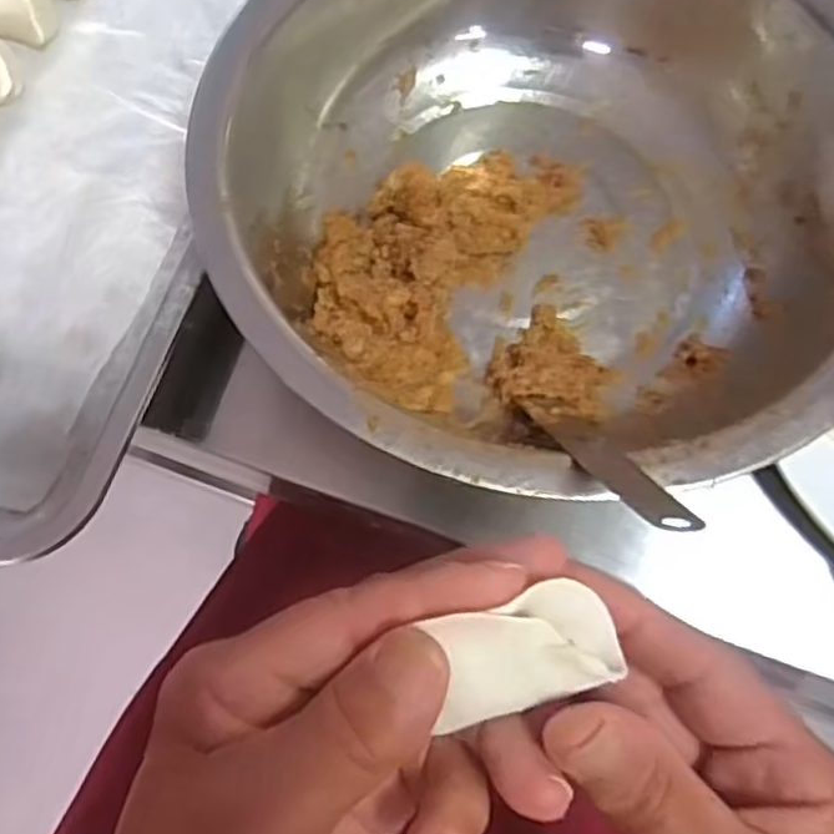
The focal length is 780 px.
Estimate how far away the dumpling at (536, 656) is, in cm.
19.8
